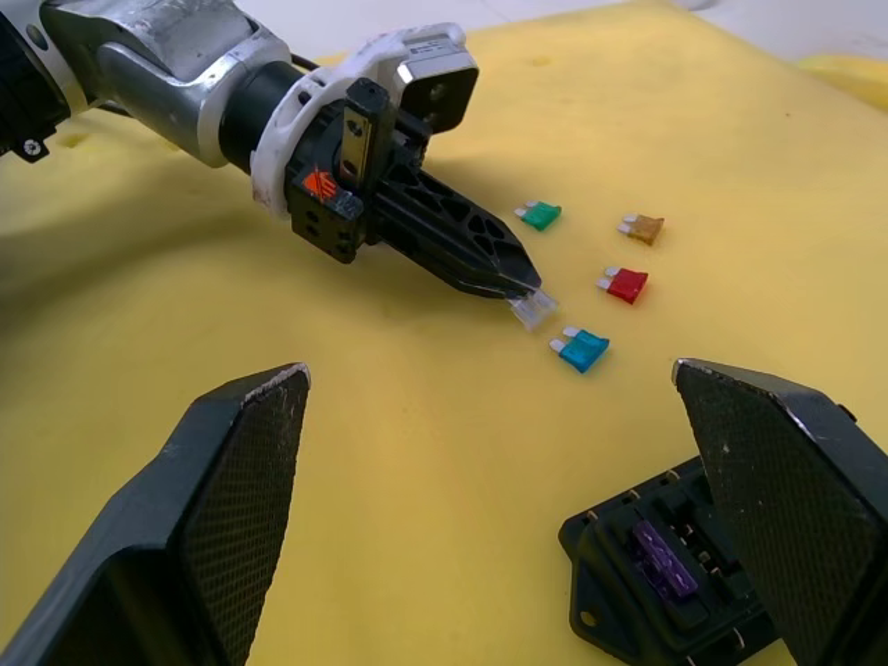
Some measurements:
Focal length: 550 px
Would a 41 mm slot accommodate the teal fuse @ (580, 350) widthwise? Answer yes or no. Yes.
Work out how far the teal fuse @ (580, 350) is from the camera's viewpoint. (in mm) That's 227 mm.
